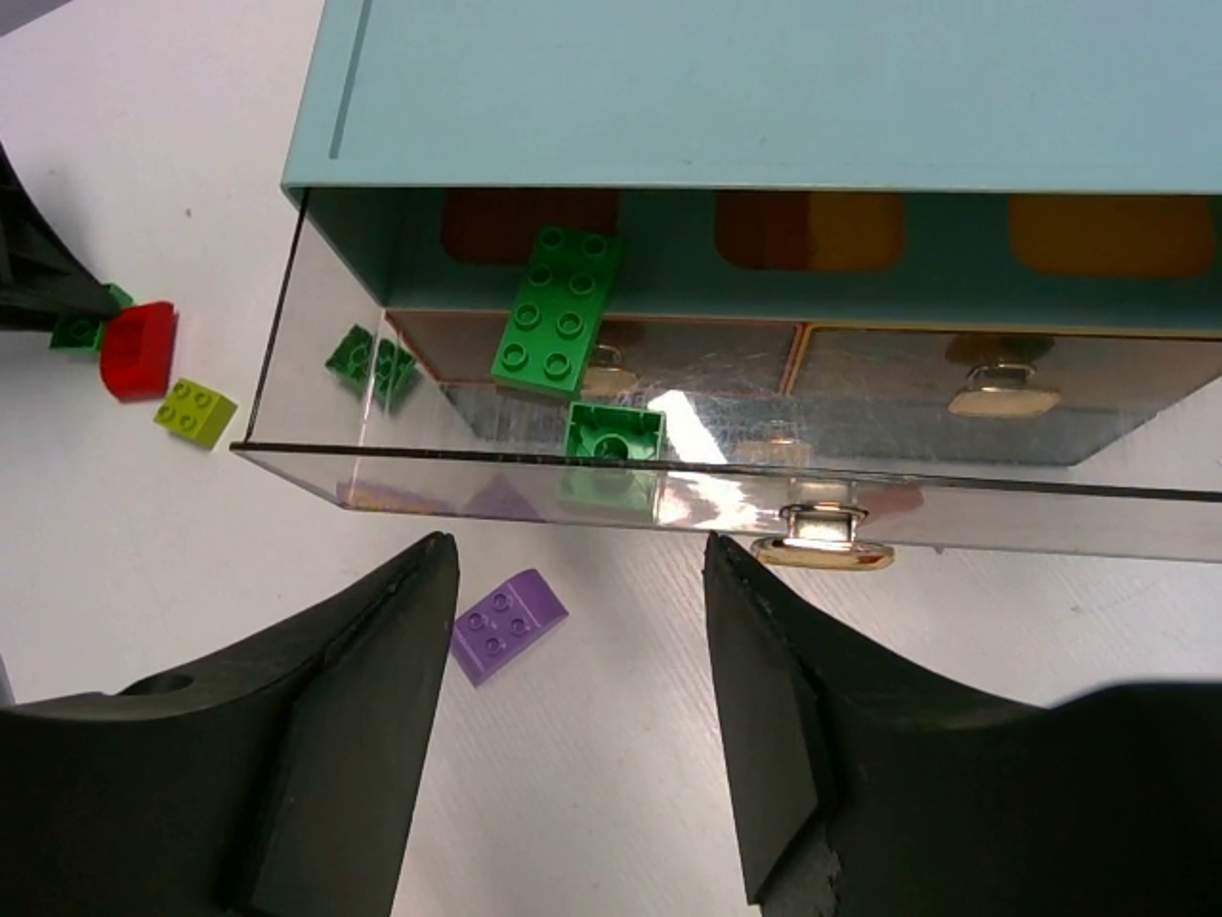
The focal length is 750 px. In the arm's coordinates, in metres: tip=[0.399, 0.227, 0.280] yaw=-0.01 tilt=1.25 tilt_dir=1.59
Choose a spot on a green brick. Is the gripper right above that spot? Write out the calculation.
Green brick: pixel (545, 348)
Going straight down, the gripper lands at: (635, 675)
Offset right in the image ≈ -0.025 m
Offset up in the image ≈ 0.098 m
Image right, in the arm's axes = (cos(yaw), sin(yaw)) = (cos(-0.01), sin(-0.01)) = (1.000, -0.010)
Image up, in the arm's axes = (-sin(yaw), cos(yaw)) = (0.010, 1.000)
Move = offset right × image right + offset up × image up = -0.025 × (1.000, -0.010) + 0.098 × (0.010, 1.000) = (-0.024, 0.098) m
Goal = tip + move = (0.399, 0.227) + (-0.024, 0.098) = (0.375, 0.325) m
Length of the move = √((-0.024)² + 0.098²) = 0.101 m
Lined up (within 0.02 m)? 0.101 ≥ 0.02, so no
